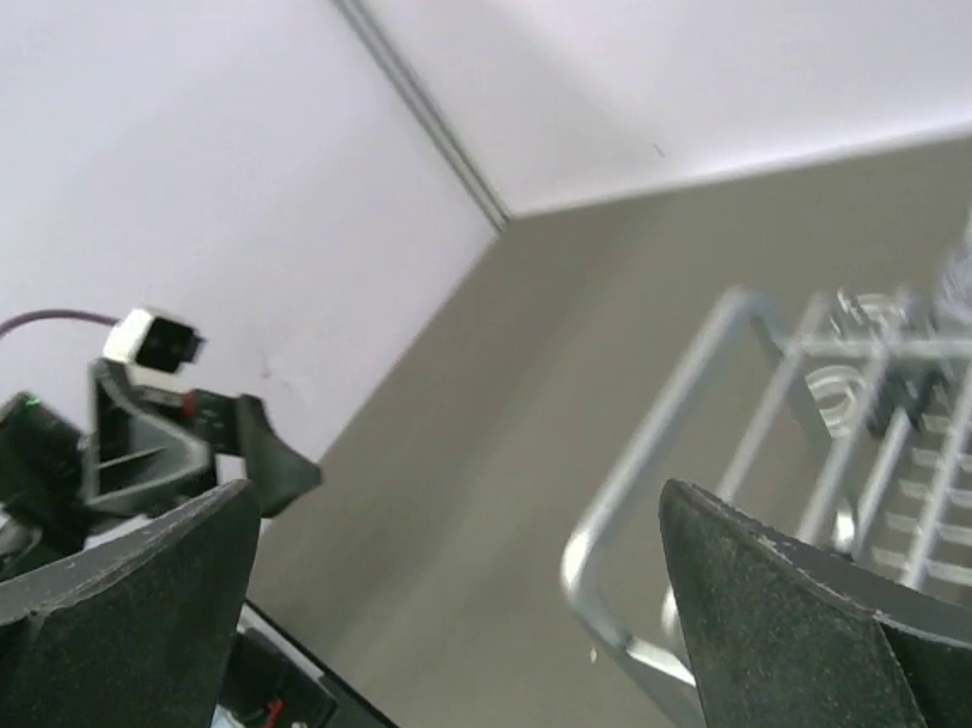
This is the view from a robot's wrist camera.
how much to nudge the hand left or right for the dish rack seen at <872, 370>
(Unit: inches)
9.6 inches to the right

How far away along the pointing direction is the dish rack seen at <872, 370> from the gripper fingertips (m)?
0.190 meters

